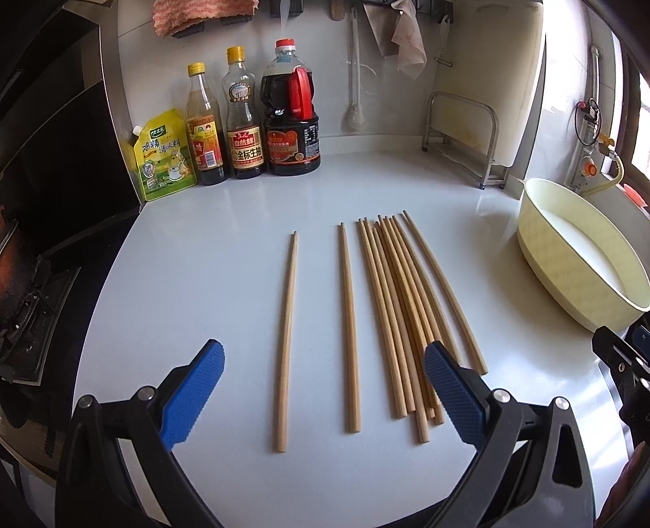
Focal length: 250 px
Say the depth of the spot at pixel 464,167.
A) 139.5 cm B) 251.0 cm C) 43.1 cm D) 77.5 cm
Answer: C) 43.1 cm
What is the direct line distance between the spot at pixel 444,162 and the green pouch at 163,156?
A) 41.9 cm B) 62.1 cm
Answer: B) 62.1 cm
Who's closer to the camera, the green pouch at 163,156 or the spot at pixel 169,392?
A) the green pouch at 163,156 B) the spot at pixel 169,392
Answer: B) the spot at pixel 169,392
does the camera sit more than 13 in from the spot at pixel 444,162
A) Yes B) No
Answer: A) Yes
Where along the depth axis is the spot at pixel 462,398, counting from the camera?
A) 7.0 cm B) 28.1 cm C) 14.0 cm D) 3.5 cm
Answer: A) 7.0 cm
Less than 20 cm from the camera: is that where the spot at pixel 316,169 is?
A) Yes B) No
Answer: B) No
